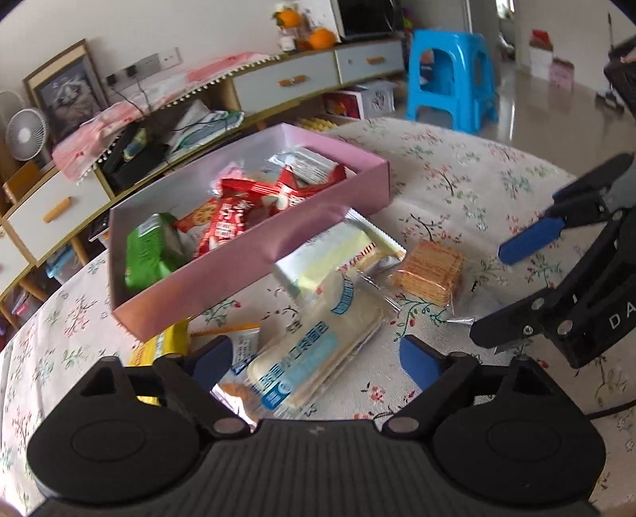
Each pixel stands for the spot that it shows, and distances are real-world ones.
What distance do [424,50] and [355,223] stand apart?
1.23m

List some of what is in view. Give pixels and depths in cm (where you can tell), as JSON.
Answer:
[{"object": "blue plastic stool", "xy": [453, 80]}, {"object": "pink box", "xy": [254, 255], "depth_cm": 21.5}, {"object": "white-and-blue bread packet", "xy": [314, 358], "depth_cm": 15.4}, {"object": "small orange-and-white packet", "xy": [243, 346], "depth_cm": 17.7}]

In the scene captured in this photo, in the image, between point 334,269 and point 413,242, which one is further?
point 413,242

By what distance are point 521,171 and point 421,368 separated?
0.30m

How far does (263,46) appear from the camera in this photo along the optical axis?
41.14 inches

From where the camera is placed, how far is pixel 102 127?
667 millimetres

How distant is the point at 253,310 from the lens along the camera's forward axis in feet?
0.69

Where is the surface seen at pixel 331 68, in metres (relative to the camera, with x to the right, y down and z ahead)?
(0.068, -0.861, 1.049)

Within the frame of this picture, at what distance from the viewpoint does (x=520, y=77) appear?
6.916ft

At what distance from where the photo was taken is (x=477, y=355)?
15.3 centimetres

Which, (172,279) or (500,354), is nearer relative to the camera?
(500,354)

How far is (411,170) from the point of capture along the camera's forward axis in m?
0.31

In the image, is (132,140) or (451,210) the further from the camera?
(132,140)

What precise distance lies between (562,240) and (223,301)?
0.30m

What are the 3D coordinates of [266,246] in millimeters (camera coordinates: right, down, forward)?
(-36, -18, 217)

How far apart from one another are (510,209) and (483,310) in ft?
0.42

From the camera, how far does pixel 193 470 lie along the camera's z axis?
0.04 m

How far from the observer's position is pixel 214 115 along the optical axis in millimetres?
901
